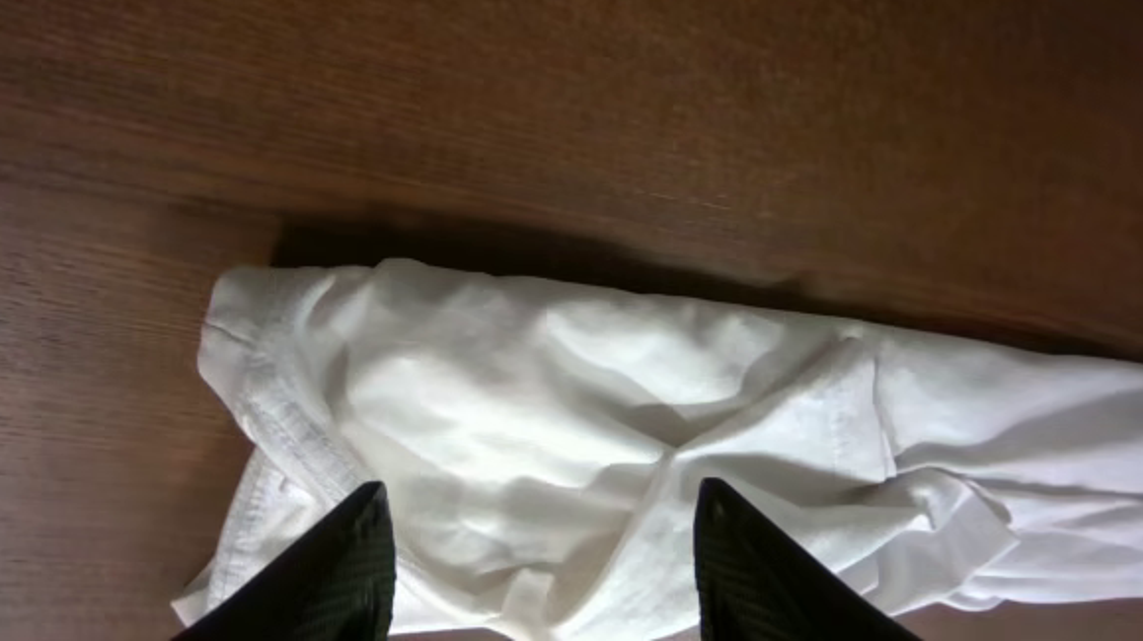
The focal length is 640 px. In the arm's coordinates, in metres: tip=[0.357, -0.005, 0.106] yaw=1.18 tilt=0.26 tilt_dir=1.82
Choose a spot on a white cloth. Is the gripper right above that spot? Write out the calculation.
White cloth: at (962, 462)
Going straight down, the gripper lands at: (479, 315)
Gap right in the image ≈ 0.193 m
Gap up in the image ≈ -0.080 m
Image right, in the arm's axes = (cos(yaw), sin(yaw)) = (cos(1.18), sin(1.18)) = (0.381, 0.925)
Image up, in the arm's axes = (-sin(yaw), cos(yaw)) = (-0.925, 0.381)
Move = gap right × image right + gap up × image up = 0.193 × (0.381, 0.925) + (-0.080) × (-0.925, 0.381) = (0.148, 0.148) m
New position = tip + move = (0.357, -0.005) + (0.148, 0.148) = (0.505, 0.143) m
Length of the move = √(0.148² + 0.148²) = 0.209 m
Lined up (within 0.02 m)? 0.209 ≥ 0.02, so no
